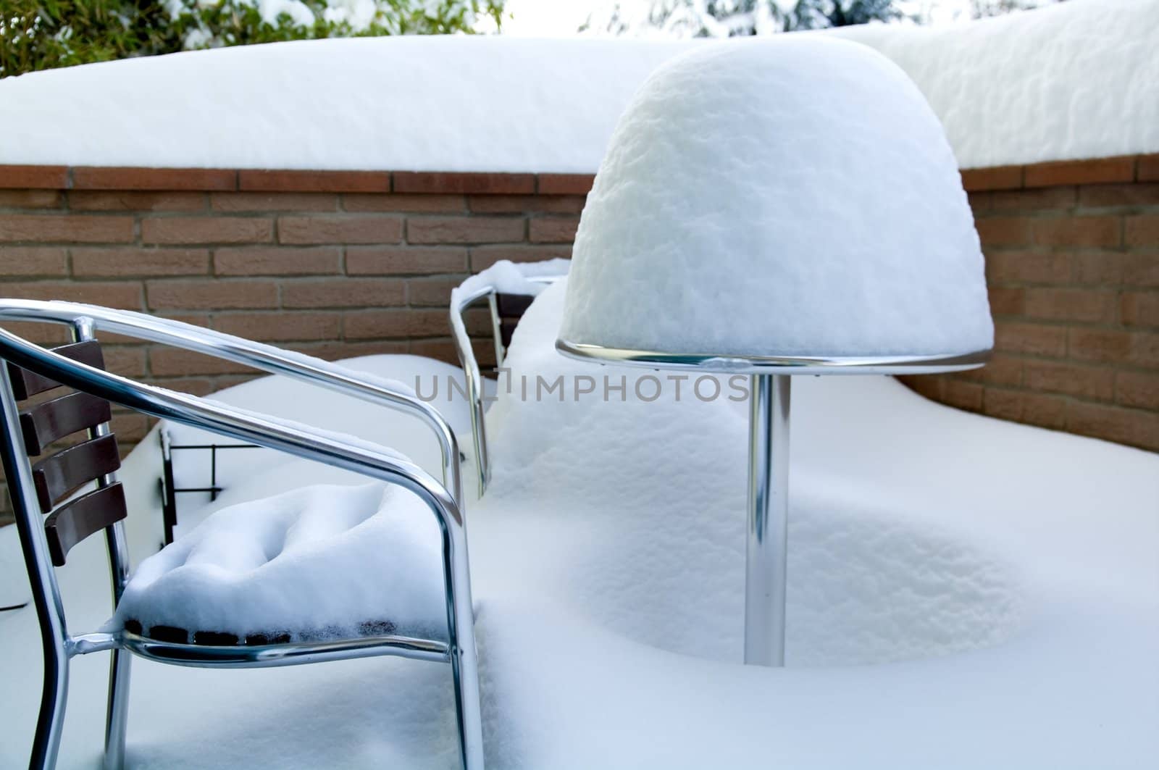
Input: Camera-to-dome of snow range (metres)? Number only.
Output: 1.60
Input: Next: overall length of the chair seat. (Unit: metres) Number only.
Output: 0.37
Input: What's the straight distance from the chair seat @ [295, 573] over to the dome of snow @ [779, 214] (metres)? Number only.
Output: 0.71
